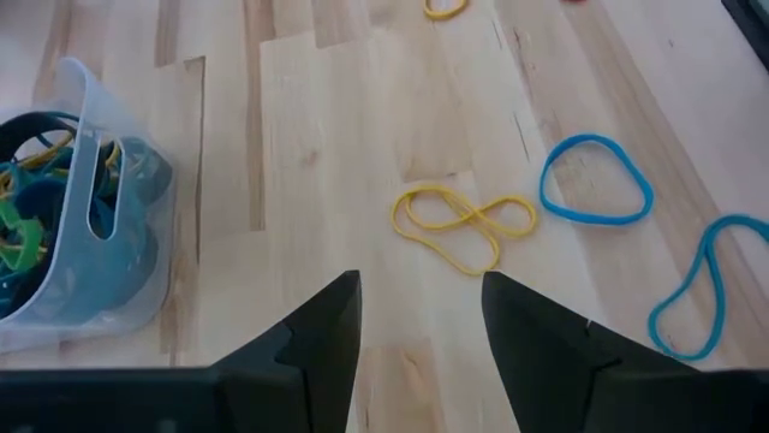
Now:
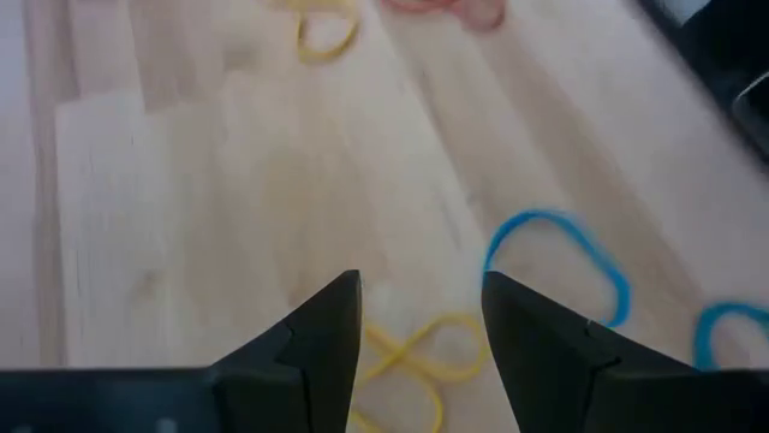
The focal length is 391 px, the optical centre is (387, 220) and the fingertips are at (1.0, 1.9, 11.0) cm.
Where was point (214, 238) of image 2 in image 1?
[357, 134]
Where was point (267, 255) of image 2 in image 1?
[391, 147]
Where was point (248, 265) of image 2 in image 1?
[377, 152]
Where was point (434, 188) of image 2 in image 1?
[513, 115]
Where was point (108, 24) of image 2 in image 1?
out of view
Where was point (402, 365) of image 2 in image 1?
[476, 220]
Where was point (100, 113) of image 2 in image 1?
[287, 49]
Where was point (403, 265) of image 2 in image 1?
[484, 161]
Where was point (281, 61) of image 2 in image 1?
[411, 20]
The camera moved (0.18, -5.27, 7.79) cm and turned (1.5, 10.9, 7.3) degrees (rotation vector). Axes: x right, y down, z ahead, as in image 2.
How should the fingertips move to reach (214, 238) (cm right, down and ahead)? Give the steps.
Match in image 1: (357, 134)
Lens distortion: small
With the camera's turn undone = (357, 134) rotated by (-1.5, -10.9, -7.3) degrees = (270, 151)
Parallax in y = 151 - 238 = -87 px
Pixels from centre = 151 - 220 = -69 px
Depth = (focal length · move down - pixels from centre · move ahead) / parallax = (391 · (-5.27) - (-69) · 7.79) / (-87) = (-2060.57 - (-537.51)) / (-87) = -1523.06 / (-87) = 17.5 cm
Right of the camera = (x - centre x) · depth / focal length = (214 - 387) · 17.5 / 391 = -7.7 cm
Down from the camera = (y - centre y) · depth / focal length = (238 - 220) · 17.5 / 391 = 0.8 cm
From the fingertips = (right, down, depth) - fingertips = (-7.7, 0.8, 17.5) - (1.0, 1.9, 11.0) = (-8.7, -1.1, 6.5) cm
Between the fingers? no
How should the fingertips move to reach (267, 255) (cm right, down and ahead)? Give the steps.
Match in image 1: (391, 147)
Lens distortion: small
With the camera's turn undone = (391, 147) rotated by (-1.5, -10.9, -7.3) degrees = (307, 161)
Parallax in y = 161 - 255 = -94 px
Pixels from centre = 161 - 220 = -59 px
Depth = (focal length · move down - pixels from centre · move ahead) / parallax = (391 · (-5.27) - (-59) · 7.79) / (-94) = (-2060.57 - (-459.61)) / (-94) = -1600.96 / (-94) = 17.0 cm
Right of the camera = (x - centre x) · depth / focal length = (267 - 387) · 17.0 / 391 = -5.2 cm
Down from the camera = (y - centre y) · depth / focal length = (255 - 220) · 17.0 / 391 = 1.5 cm
From the fingertips = (right, down, depth) - fingertips = (-5.2, 1.5, 17.0) - (1.0, 1.9, 11.0) = (-6.2, -0.4, 6.0) cm
Between the fingers? no
